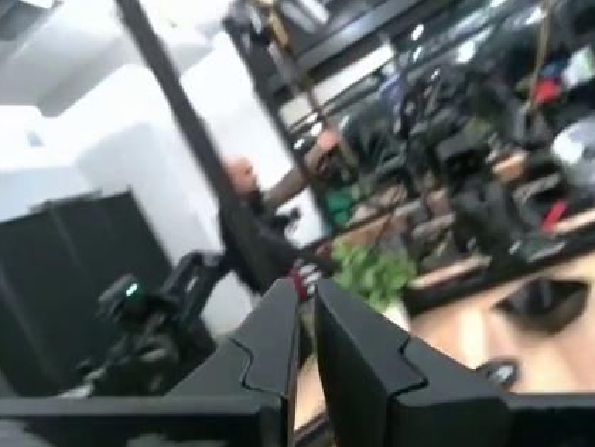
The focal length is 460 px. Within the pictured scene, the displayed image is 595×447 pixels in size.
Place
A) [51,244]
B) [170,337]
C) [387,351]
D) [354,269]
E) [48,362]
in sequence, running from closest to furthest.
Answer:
1. [387,351]
2. [354,269]
3. [170,337]
4. [48,362]
5. [51,244]

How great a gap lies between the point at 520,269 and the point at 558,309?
0.189 meters

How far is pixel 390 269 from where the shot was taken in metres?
0.650

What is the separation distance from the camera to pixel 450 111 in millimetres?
591

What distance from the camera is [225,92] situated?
3.584m

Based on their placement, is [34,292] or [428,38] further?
[428,38]

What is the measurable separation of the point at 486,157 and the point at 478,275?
23.5 cm

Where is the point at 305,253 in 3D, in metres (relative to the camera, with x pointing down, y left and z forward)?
(0.053, -0.014, 0.803)

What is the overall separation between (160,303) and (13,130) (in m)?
3.573

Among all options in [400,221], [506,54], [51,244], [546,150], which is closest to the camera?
[546,150]

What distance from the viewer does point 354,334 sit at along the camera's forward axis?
3.07 inches

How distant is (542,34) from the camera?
157.53 inches

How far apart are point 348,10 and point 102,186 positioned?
2.641 m

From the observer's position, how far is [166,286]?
0.932 meters

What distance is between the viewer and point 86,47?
359.8 cm

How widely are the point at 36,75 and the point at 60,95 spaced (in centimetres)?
30.4

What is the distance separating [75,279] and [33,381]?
71.8 centimetres

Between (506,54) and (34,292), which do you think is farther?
(506,54)

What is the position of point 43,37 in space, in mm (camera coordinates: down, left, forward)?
(-1365, 1867, 3256)

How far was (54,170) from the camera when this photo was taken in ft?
11.987

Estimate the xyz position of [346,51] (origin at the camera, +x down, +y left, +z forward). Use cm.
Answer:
(-156.1, -44.5, 421.9)

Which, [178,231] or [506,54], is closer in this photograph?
[178,231]

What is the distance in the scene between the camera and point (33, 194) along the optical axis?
3.425 metres
